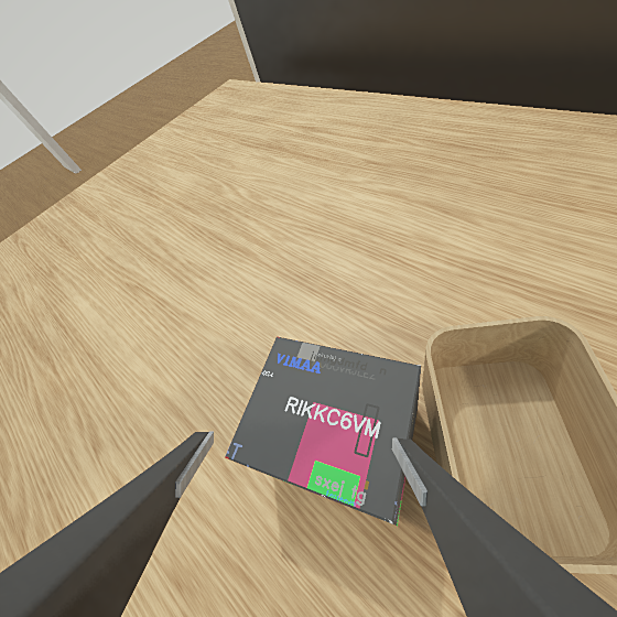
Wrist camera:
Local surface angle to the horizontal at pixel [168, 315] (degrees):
0
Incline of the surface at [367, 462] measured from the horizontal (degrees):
0
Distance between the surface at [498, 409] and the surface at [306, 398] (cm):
13
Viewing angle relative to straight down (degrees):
37
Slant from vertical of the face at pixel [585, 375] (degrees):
0
